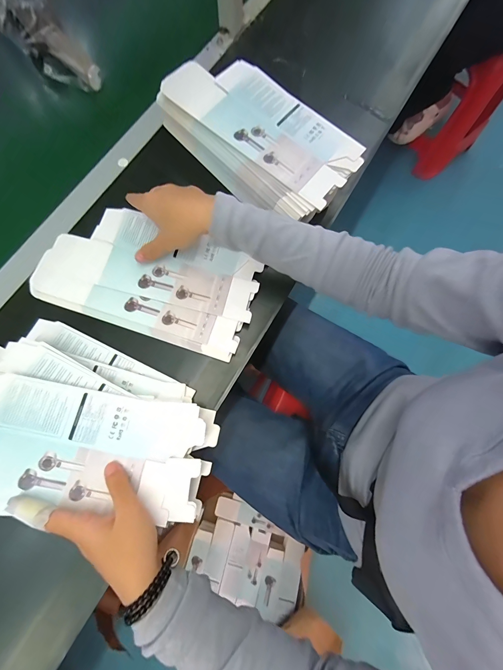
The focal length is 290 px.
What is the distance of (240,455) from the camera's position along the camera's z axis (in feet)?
1.519

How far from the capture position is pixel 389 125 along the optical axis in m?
0.476

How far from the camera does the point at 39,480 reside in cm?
28.6

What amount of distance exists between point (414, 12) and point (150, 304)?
100.7cm

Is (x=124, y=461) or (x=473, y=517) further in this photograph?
(x=124, y=461)

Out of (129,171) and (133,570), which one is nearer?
(133,570)

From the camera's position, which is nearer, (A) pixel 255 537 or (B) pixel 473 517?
(B) pixel 473 517

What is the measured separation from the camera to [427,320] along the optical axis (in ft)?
0.925

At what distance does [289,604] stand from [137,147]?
3.990 feet

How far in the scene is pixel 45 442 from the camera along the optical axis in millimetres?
297

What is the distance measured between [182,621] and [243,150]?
0.497 metres

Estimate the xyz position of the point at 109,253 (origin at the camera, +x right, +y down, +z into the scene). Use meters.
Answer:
(-0.186, -0.106, 0.376)

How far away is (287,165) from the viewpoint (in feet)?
1.193

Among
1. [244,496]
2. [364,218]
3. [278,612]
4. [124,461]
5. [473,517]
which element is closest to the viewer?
[473,517]

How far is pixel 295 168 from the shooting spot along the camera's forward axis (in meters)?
0.364

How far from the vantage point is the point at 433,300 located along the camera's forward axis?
10.52 inches

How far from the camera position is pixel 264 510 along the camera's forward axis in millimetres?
482

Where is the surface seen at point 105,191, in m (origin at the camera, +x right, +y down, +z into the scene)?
(-0.216, -0.212, 0.424)

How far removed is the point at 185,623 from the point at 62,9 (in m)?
1.875

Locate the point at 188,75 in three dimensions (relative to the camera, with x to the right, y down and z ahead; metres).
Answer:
(-0.085, -0.350, 0.388)

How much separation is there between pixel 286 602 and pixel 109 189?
1161 millimetres

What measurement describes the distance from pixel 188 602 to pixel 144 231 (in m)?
0.407

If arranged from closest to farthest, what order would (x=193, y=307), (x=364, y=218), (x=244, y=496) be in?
(x=193, y=307)
(x=244, y=496)
(x=364, y=218)
